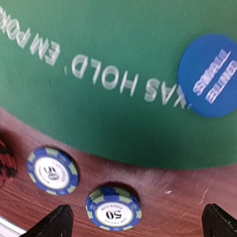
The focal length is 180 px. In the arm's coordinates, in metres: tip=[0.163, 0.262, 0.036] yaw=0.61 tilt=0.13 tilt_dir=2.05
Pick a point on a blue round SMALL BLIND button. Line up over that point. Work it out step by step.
Blue round SMALL BLIND button: at (214, 76)
Going straight down, the gripper lands at: (136, 189)
Error right in the picture ≈ 0.046 m
Error up in the picture ≈ 0.078 m
Picture right, in the arm's axes = (cos(yaw), sin(yaw)) = (cos(0.61), sin(0.61)) = (0.820, 0.573)
Picture up, in the arm's axes = (-sin(yaw), cos(yaw)) = (-0.573, 0.820)
Move = error right × picture right + error up × picture up = 0.046 × (0.820, 0.573) + 0.078 × (-0.573, 0.820) = (-0.007, 0.090) m
Target = tip + move = (0.163, 0.262) + (-0.007, 0.090) = (0.156, 0.352) m
Distance to move = √((-0.007)² + 0.090²) = 0.090 m
Lined up before the move (within 0.02 m)? 0.090 ≥ 0.02, so no
